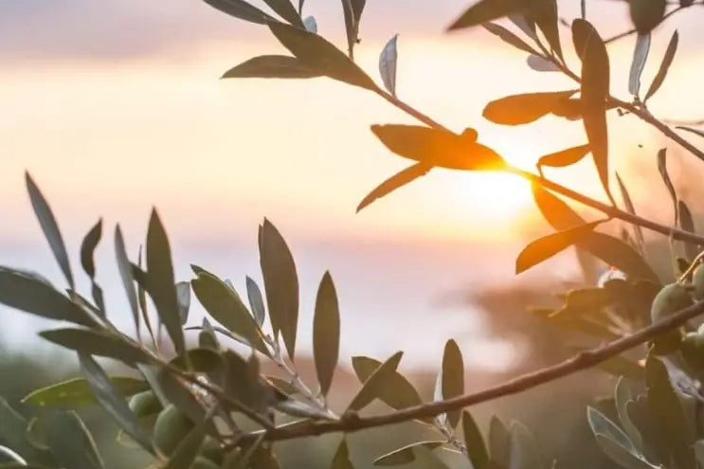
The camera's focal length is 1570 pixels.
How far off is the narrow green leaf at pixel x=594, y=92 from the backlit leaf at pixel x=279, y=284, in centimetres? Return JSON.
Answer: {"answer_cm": 14.0}
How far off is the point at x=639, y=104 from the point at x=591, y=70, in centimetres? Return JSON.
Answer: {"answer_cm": 12.6}
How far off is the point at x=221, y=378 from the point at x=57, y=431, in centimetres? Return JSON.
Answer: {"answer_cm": 6.7}
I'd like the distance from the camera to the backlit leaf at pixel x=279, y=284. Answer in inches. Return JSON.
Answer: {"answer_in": 22.9}
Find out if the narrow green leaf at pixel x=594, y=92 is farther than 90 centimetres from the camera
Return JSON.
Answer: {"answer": false}
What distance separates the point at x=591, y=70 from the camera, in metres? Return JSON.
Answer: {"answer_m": 0.536}
